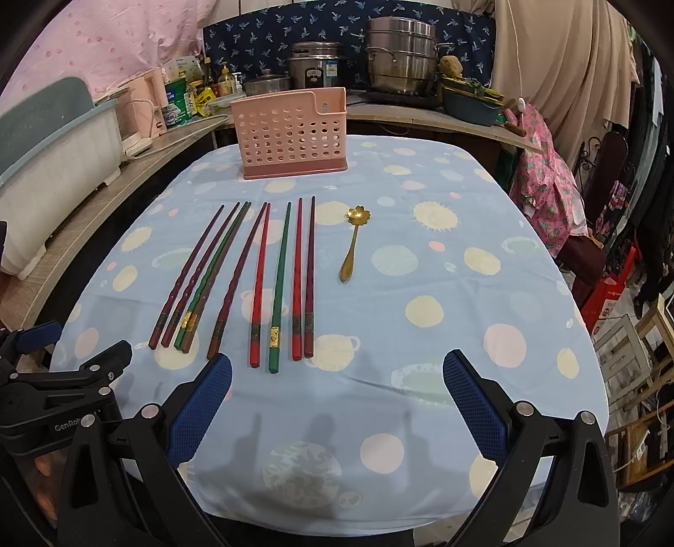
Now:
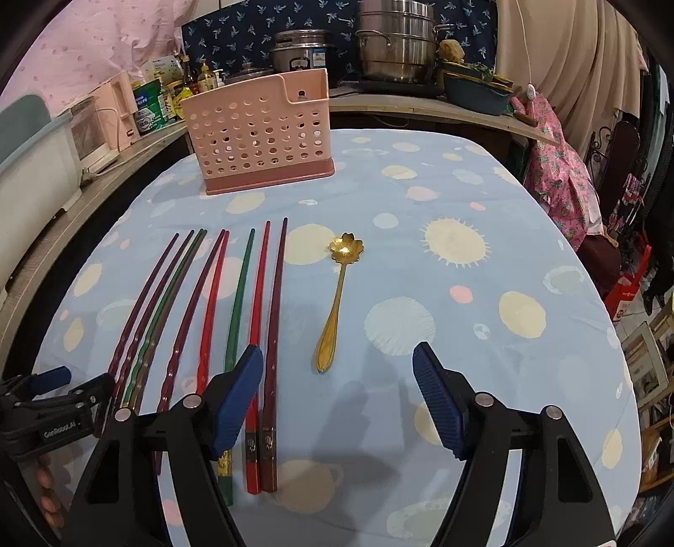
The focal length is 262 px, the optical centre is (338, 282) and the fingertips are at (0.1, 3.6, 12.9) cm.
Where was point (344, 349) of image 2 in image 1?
[358, 271]
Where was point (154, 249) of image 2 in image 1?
[204, 215]
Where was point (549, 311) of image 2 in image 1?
[504, 262]
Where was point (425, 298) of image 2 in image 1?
[412, 247]
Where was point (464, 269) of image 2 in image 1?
[440, 232]
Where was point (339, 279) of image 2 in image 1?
[354, 233]
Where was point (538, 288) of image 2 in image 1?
[496, 248]
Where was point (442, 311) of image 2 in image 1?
[423, 254]
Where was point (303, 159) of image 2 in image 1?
[325, 157]
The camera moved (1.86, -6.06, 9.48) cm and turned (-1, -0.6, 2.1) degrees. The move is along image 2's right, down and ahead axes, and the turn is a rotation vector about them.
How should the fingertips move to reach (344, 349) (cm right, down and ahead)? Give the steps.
Match in image 1: (358, 271)
Lens distortion: small
With the camera's turn undone = (358, 271) rotated by (1, 0.6, -2.1) degrees = (360, 266)
Disparity in y = 266 - 349 = -83 px
Pixels from centre = 266 - 282 = -16 px
Depth = (focal length * move down - pixels from centre * move ahead) / disparity = (262 * (-6.06) - (-16) * 9.48) / (-83) = (-1587.72 - (-151.68)) / (-83) = -1436.04 / (-83) = 17.3 cm
Right of the camera ≈ 0.4 cm
Down from the camera ≈ 4.6 cm
From the fingertips = (right, down, depth) - fingertips = (0.4, 4.6, 17.3) - (0.1, 3.6, 12.9) = (0.3, 1.0, 4.4) cm
Would closing now pinch that exact spot? no
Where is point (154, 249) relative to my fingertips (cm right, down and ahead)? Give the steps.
Match in image 1: (204, 215)
Lens distortion: too large to triangulate
Estimated depth ≈ 25.6 cm
Right of the camera ≈ -22.2 cm
Down from the camera ≈ -4.0 cm
From the fingertips = (right, down, depth) - fingertips = (-22.2, -4.0, 25.6) - (0.1, 3.6, 12.9) = (-22.3, -7.6, 12.7) cm
Would closing now pinch that exact spot? no
